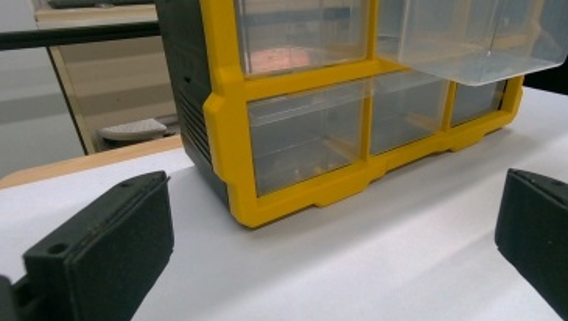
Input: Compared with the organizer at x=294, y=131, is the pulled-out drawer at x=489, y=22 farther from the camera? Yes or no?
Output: no
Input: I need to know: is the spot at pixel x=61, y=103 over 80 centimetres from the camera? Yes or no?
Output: yes
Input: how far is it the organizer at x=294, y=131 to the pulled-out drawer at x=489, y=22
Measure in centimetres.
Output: 14.9 centimetres
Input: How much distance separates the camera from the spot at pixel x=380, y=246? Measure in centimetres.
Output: 25.1 centimetres
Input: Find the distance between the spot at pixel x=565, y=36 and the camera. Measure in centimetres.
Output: 24.1 centimetres
